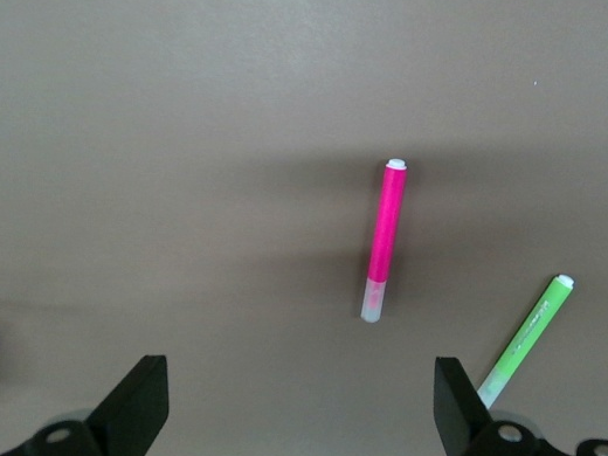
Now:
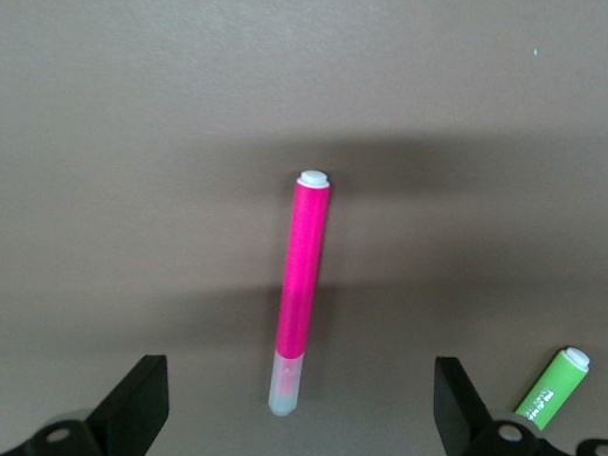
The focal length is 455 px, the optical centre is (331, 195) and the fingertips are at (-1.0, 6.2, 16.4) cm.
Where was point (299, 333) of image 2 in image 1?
[385, 265]
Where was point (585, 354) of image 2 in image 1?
[571, 278]
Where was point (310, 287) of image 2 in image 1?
[392, 235]
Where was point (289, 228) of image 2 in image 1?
[378, 198]
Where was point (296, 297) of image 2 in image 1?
[384, 241]
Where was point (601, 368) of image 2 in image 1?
[583, 287]
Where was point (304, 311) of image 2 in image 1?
[389, 250]
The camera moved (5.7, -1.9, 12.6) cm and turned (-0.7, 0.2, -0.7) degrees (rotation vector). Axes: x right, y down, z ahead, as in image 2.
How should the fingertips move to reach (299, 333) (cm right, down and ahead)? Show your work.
Match in image 1: (385, 265)
Lens distortion: small
With the camera's turn undone = (385, 265) rotated by (0.7, -0.2, 0.7) degrees = (382, 260)
Disparity in x = 382 − 299 = 83 px
Pixels from centre = 382 − 331 = 51 px
Depth = (focal length × move right − pixels from centre × move ahead) ÷ disparity = (455 × 5.7 − 51 × 12.6) ÷ 83 = (2593.5 − 642.6) ÷ 83 = 1950.9 ÷ 83 = 23.5 cm
Right of the camera = (x − centre x) × depth ÷ focal length = (299 − 331) × 23.5 ÷ 455 = -1.7 cm
Down from the camera = (y − centre y) × depth ÷ focal length = (333 − 195) × 23.5 ÷ 455 = 7.1 cm
From the fingertips = (right, down, depth) − fingertips = (-1.7, 7.1, 23.5) − (-1.0, 6.2, 16.4) = (-0.7, 0.9, 7.1) cm
Between the fingers? no
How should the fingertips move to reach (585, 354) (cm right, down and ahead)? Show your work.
Match in image 1: (571, 278)
Lens distortion: small
With the camera's turn undone = (571, 278) rotated by (0.7, -0.2, 0.7) degrees = (567, 275)
Disparity in y = 275 − 354 = -79 px
Pixels from centre = 275 − 195 = 80 px
Depth = (focal length × move down − pixels from centre × move ahead) ÷ disparity = (455 × (-1.9) − 80 × 12.6) ÷ (-79) = (-864.5 − 1008) ÷ (-79) = -1872.5 ÷ (-79) = 23.7 cm
Right of the camera ≈ 13.4 cm
Down from the camera ≈ 8.4 cm
From the fingertips = (right, down, depth) − fingertips = (13.4, 8.4, 23.7) − (-1.0, 6.2, 16.4) = (14.4, 2.2, 7.3) cm
Between the fingers? no
